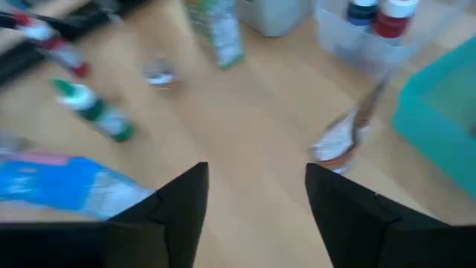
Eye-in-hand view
Measured along the approach axis, the fingertips are short of the green tray at (439, 120) by 103 mm.
To bring the tool in line with the green tray at (439, 120), nudge it right.
